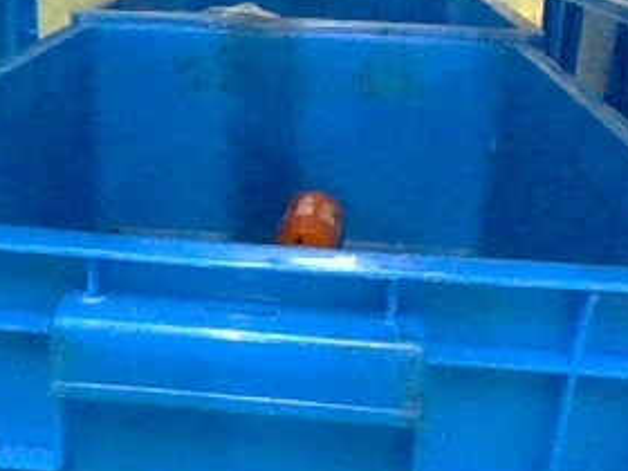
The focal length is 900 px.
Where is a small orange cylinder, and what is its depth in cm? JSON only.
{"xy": [312, 218], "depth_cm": 63.3}
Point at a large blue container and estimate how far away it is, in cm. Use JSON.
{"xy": [429, 447], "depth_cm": 27.4}
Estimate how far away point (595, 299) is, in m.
0.243
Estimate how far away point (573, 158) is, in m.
0.474
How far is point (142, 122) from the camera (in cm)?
68.0
